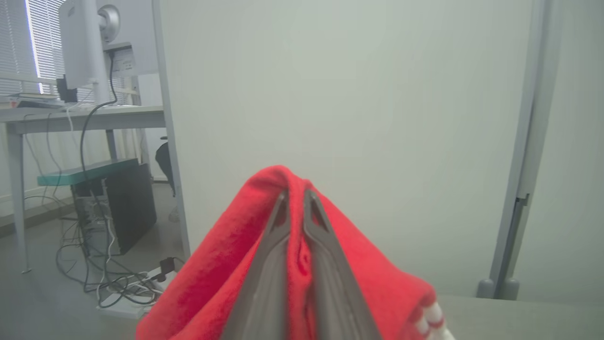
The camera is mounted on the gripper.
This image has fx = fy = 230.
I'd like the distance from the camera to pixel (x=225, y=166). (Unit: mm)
700 mm.
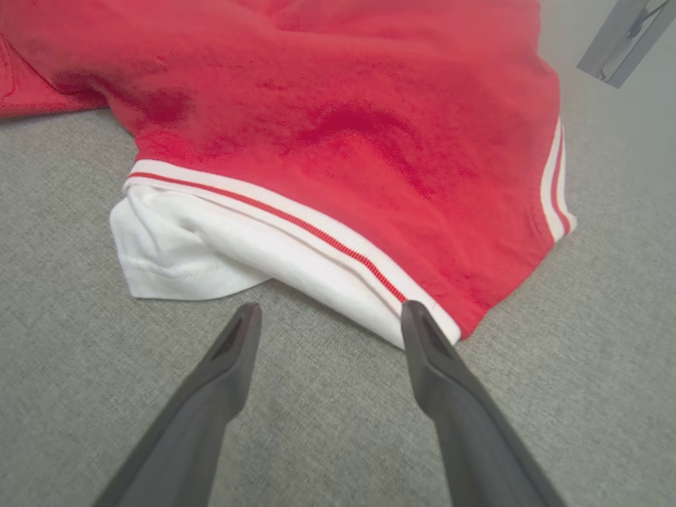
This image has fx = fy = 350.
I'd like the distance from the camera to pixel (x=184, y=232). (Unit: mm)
124 mm.
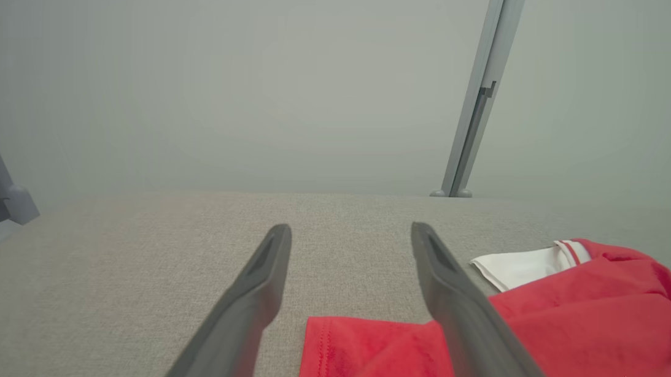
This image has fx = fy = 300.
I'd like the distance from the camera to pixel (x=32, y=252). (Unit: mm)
291 mm.
